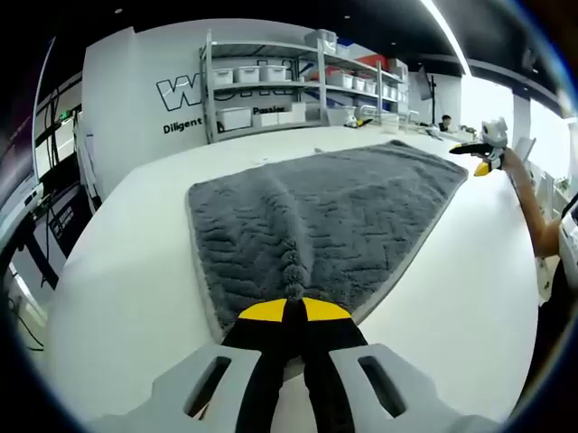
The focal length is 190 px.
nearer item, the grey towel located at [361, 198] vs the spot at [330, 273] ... spot at [330, 273]
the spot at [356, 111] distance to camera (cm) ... 281.1
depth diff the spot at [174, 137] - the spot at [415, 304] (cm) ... 189.9
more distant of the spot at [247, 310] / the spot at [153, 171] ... spot at [153, 171]
